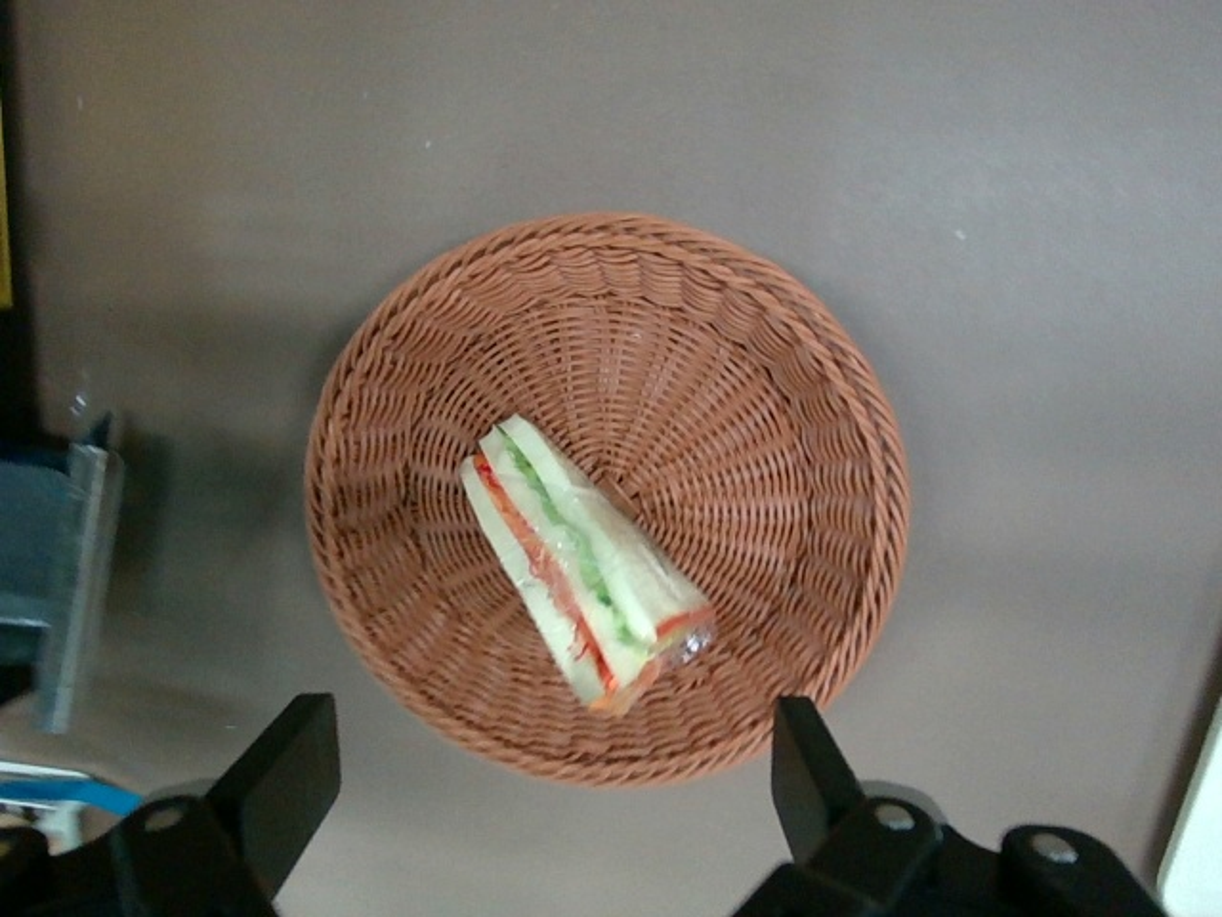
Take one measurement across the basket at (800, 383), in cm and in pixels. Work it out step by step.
Real size ≈ 29.1 cm
Edge pixels: (367, 664), (843, 333)
Apparent size = √((843 − 367)² + (664 − 333)²) = 580 px
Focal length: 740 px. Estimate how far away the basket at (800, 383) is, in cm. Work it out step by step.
Depth = focal length × real size ÷ apparent size = 740 × 29.1 ÷ 580 = 37.1 cm
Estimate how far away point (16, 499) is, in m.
0.366
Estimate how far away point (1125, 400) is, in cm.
37.4
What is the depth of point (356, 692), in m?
0.459
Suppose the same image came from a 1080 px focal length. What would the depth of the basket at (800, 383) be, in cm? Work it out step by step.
Depth = focal length × real size ÷ apparent size = 1080 × 29.1 ÷ 580 = 54.2 cm
